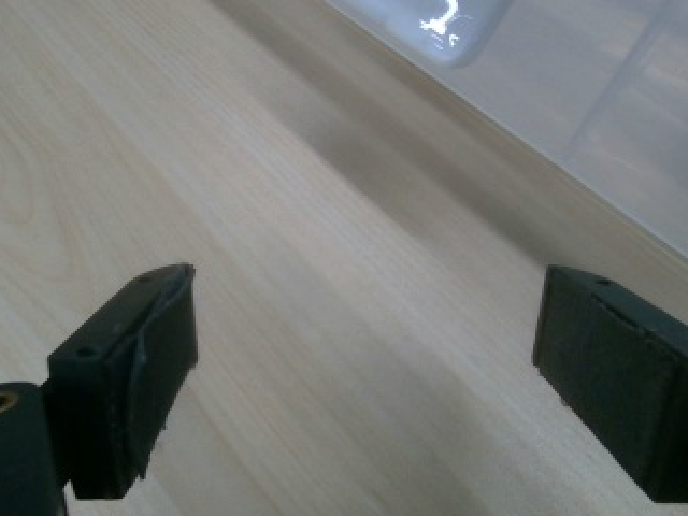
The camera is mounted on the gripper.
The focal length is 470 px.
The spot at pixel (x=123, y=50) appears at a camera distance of 19.1 centimeters.
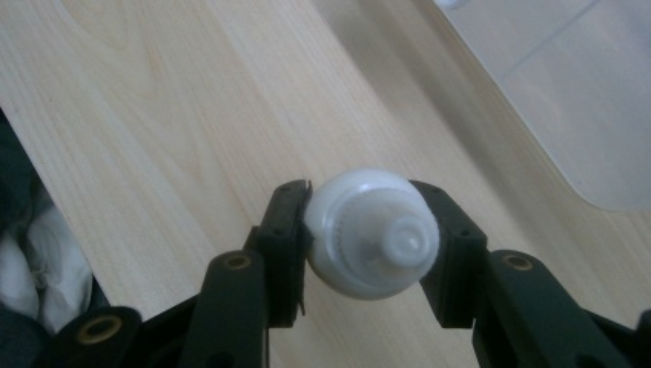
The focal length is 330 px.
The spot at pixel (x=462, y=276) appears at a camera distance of 7.5 centimeters.
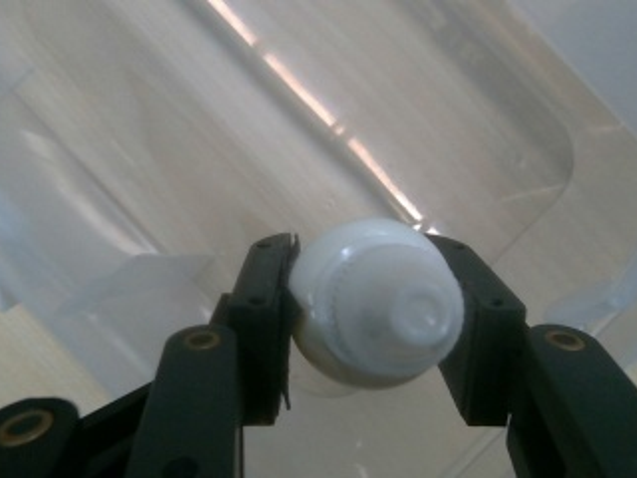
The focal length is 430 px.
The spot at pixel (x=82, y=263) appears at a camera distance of 19.9 centimeters.
